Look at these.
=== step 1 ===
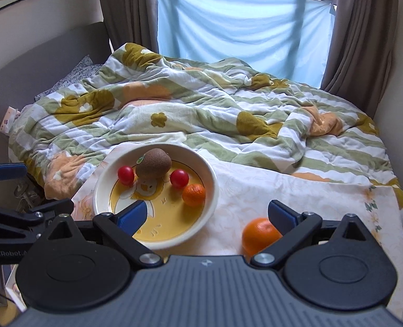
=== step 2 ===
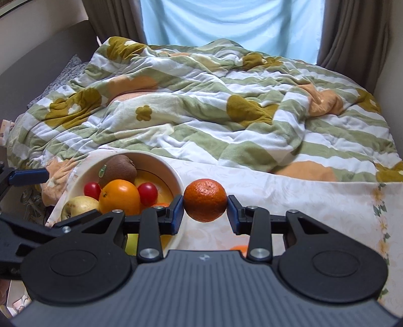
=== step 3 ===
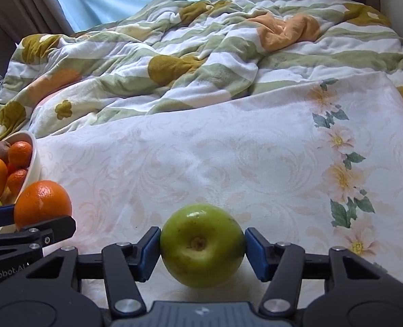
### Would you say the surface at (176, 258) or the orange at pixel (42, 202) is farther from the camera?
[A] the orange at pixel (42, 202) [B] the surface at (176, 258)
[A]

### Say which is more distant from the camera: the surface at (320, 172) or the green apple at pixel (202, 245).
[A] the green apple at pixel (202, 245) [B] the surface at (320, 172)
[B]

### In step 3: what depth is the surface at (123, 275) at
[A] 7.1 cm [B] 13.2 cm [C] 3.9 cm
[A]

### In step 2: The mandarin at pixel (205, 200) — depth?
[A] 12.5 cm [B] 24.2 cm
[A]

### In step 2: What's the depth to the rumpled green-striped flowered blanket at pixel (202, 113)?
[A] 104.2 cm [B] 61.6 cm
[B]

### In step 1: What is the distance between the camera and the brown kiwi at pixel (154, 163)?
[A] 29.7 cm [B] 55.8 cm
[A]

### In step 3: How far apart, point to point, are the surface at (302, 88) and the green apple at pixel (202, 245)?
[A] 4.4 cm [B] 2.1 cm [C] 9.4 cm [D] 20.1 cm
[D]

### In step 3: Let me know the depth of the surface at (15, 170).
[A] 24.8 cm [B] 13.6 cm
[A]

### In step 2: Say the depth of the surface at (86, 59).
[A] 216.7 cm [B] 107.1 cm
[B]

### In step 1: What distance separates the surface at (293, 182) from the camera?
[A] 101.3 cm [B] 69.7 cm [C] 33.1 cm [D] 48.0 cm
[C]

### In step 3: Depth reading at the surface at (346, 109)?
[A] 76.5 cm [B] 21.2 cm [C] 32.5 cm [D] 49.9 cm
[B]

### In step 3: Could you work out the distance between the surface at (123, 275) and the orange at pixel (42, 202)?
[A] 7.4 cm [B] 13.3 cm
[B]

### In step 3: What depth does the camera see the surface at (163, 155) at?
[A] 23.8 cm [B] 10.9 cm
[A]

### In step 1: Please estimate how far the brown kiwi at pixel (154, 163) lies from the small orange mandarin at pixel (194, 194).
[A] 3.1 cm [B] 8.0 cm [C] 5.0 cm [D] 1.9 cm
[B]

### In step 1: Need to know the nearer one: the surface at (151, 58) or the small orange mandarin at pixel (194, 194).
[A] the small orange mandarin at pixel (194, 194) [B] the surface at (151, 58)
[A]

